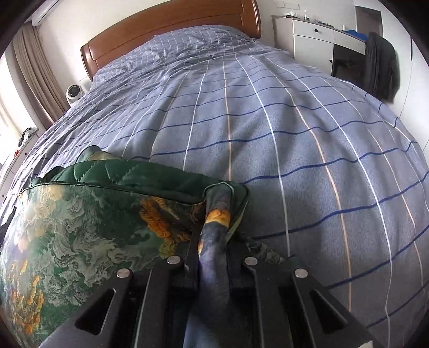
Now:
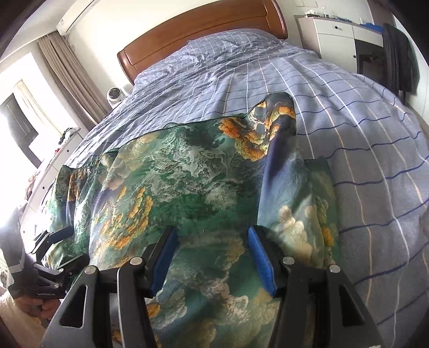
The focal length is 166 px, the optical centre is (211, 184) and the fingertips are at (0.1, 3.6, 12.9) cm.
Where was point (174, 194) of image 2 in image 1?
[62, 299]
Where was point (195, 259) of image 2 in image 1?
out of view
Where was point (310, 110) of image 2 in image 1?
[286, 130]
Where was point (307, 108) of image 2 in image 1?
[282, 125]
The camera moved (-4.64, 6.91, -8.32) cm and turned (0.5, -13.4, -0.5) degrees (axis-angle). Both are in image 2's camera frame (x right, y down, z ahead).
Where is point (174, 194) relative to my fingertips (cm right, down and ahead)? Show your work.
Match in image 1: (62, 299)
Lens distortion: too large to triangulate
Depth ≈ 14.8 cm
Right of the camera = (x - centre x) × depth / focal length = (174 - 211) × 14.8 / 166 = -3.3 cm
Down from the camera = (y - centre y) × depth / focal length = (194 - 184) × 14.8 / 166 = 0.9 cm
From the fingertips = (right, down, depth) - fingertips = (-3.3, 0.9, 14.8) - (0.1, 3.6, 12.9) = (-3.4, -2.7, 1.9) cm
Would the fingertips close on that exact spot? no
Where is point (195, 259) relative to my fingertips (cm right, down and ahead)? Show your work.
Match in image 1: out of view, so can't triangulate
Depth ≈ 11.0 cm
Right of the camera ≈ -1.1 cm
Down from the camera ≈ 5.4 cm
From the fingertips = (right, down, depth) - fingertips = (-1.1, 5.4, 11.0) - (0.1, 3.6, 12.9) = (-1.2, 1.8, -1.9) cm
Would the fingertips close on that exact spot? maybe
